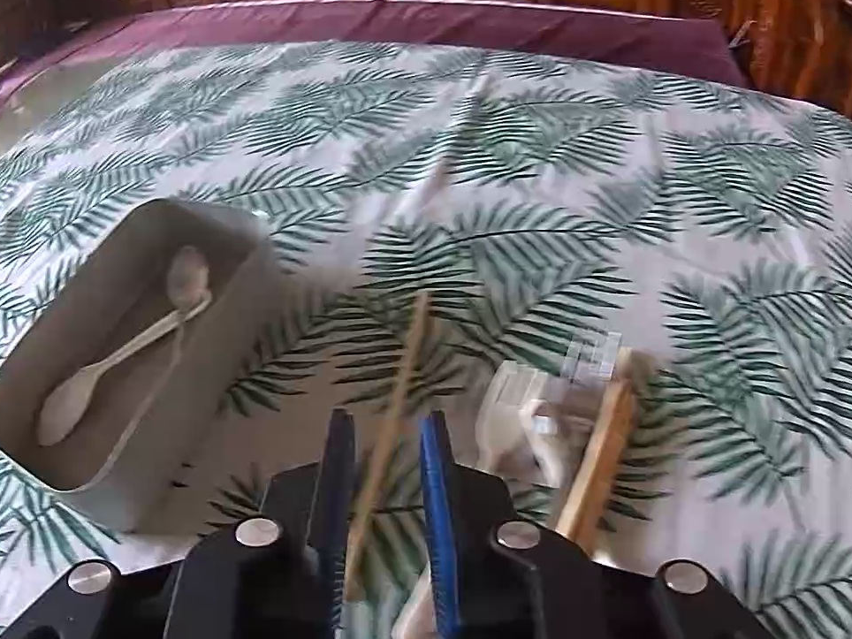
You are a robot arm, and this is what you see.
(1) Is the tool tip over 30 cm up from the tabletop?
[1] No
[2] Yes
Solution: [1] No
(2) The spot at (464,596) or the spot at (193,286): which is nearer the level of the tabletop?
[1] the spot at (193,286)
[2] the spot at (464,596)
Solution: [1] the spot at (193,286)
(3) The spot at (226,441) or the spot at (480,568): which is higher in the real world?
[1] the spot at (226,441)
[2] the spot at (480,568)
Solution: [2] the spot at (480,568)
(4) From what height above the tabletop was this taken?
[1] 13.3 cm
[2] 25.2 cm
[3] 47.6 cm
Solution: [2] 25.2 cm
